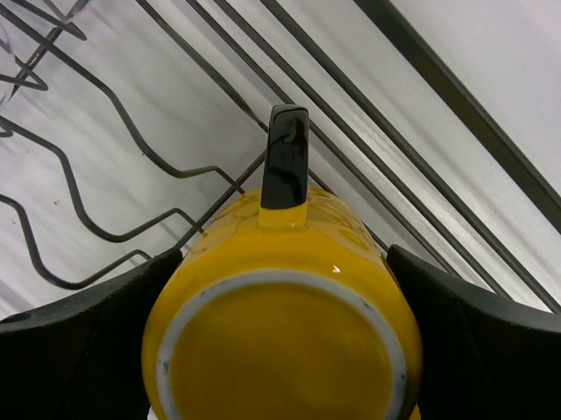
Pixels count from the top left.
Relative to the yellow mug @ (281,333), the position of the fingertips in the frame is higher.
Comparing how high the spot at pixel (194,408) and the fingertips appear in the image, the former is lower.
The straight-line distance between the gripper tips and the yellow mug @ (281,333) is 2.7 in.
